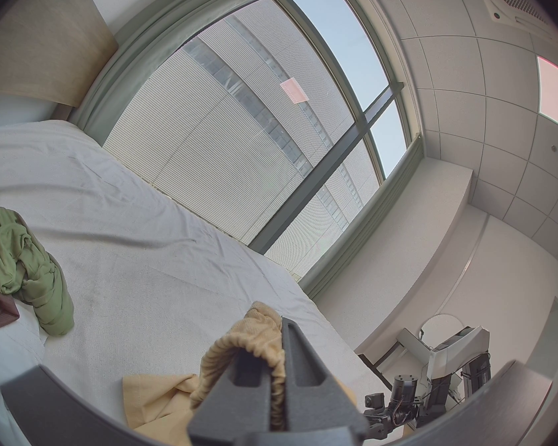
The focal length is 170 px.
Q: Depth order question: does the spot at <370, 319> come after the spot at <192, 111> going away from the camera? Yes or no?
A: Yes
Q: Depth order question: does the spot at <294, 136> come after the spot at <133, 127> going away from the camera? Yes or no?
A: Yes
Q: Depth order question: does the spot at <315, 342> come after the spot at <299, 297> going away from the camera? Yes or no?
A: No
